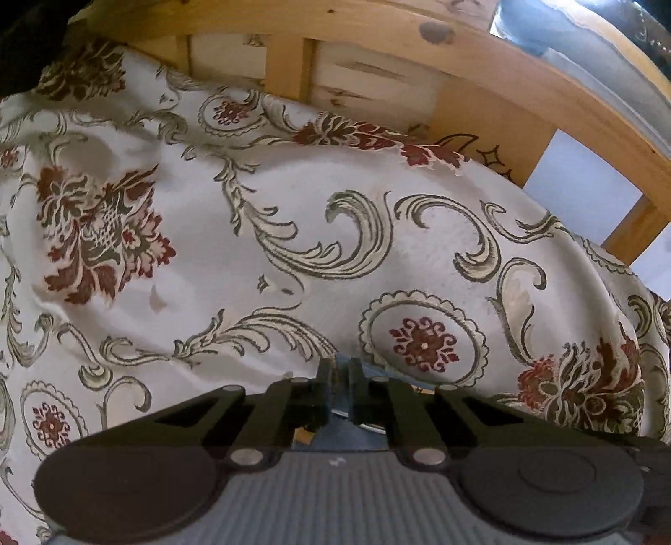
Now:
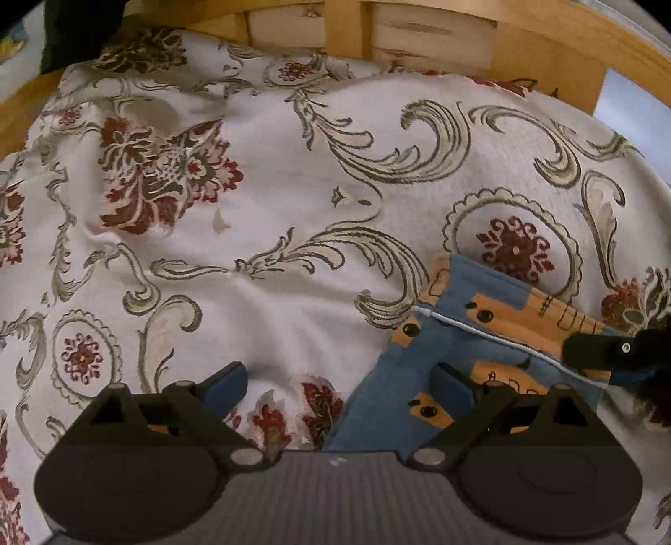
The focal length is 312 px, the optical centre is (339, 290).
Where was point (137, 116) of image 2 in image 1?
[72, 163]
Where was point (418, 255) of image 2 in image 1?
[336, 345]
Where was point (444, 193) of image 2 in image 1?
[362, 290]
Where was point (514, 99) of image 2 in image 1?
[445, 180]
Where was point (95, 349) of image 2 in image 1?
[62, 418]
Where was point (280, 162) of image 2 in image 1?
[209, 243]
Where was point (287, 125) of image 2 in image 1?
[216, 206]
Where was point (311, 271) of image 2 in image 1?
[241, 353]
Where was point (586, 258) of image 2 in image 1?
[494, 346]
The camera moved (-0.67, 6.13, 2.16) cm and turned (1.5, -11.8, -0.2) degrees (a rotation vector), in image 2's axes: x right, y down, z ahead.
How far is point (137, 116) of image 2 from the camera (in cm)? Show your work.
Match in image 1: (72, 163)
Lens distortion: too large to triangulate
Estimated depth ≈ 24.2 cm
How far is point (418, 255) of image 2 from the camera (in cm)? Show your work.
Match in image 1: (336, 345)
Lens distortion: small
Without the rotation = (336, 345) rotated by (-1.5, 11.8, 0.2) degrees = (401, 355)
Parallax in y = 355 − 255 = 100 px
Pixels from centre = 355 − 290 = 65 px
Depth = (focal length × move down − pixels from centre × move ahead) / parallax = (312 × 6.13 − 65 × 2.16) / 100 = (1912.56 − 140.4) / 100 = 1772.16 / 100 = 17.7 cm
